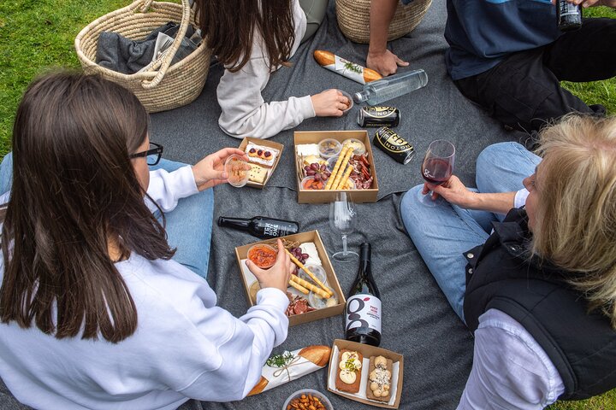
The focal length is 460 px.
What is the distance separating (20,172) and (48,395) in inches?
27.1

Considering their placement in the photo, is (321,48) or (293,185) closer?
(293,185)

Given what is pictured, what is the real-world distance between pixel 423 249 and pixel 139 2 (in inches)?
80.1

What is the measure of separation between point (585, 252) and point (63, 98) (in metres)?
1.26

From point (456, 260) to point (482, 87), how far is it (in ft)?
3.93

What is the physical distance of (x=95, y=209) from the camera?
109 centimetres

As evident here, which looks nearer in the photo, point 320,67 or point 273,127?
point 273,127

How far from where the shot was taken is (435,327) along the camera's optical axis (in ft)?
6.21

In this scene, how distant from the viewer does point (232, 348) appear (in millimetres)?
1303

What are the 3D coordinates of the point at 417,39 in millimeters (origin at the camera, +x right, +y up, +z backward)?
(730, 1099, -3078)

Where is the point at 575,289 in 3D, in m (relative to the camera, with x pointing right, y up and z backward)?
(0.69, -0.22, -1.19)

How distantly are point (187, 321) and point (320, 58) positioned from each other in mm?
2147

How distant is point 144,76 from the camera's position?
2207 mm

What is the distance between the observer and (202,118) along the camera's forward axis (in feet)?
8.57

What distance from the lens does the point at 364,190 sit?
217 centimetres

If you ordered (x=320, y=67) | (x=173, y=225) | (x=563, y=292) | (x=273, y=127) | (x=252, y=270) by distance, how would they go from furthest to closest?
(x=320, y=67)
(x=273, y=127)
(x=173, y=225)
(x=252, y=270)
(x=563, y=292)

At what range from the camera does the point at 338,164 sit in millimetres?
2238

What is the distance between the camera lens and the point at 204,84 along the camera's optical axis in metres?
2.68

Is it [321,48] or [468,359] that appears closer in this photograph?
[468,359]

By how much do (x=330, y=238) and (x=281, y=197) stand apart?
1.09 feet

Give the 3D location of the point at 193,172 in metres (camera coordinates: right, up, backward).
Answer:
(-0.50, 0.14, -2.02)

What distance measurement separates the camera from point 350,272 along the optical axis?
6.64 feet

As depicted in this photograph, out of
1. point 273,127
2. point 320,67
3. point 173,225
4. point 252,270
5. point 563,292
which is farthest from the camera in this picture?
point 320,67
